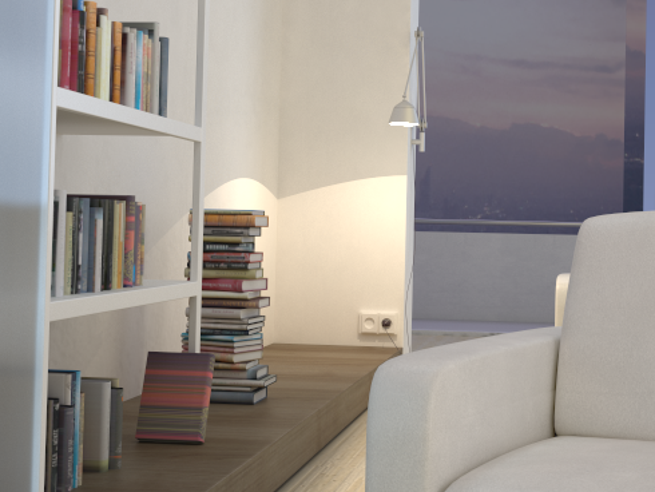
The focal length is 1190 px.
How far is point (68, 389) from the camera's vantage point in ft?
9.47

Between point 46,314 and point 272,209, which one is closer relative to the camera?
point 46,314

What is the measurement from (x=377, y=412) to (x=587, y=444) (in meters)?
0.49

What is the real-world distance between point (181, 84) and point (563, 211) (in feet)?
35.5

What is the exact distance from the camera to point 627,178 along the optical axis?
52.9 ft

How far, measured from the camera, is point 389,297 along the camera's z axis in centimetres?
640

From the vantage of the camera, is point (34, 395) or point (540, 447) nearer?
point (34, 395)

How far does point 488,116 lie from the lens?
14.4 m

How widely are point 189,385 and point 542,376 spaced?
1390 millimetres

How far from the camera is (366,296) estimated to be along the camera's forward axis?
6.42m

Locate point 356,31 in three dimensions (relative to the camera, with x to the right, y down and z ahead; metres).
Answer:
(0.16, -1.17, 6.41)

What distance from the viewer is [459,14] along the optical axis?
14.2 metres

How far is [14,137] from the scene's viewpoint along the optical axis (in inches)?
75.7

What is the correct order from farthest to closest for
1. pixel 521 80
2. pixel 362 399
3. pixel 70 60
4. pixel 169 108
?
pixel 521 80, pixel 362 399, pixel 169 108, pixel 70 60

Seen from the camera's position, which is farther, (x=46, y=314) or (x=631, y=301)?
(x=631, y=301)

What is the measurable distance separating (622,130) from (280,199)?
10.0 m

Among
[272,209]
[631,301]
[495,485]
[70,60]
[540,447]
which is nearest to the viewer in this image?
[495,485]

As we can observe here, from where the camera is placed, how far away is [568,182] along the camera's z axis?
15083mm

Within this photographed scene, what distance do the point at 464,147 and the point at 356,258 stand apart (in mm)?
8098

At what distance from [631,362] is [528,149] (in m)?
12.6

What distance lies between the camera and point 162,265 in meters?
4.70

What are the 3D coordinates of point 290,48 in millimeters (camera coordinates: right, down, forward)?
(-200, -1080, 6482)

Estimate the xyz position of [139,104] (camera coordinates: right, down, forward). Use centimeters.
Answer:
(-51, -38, 325)
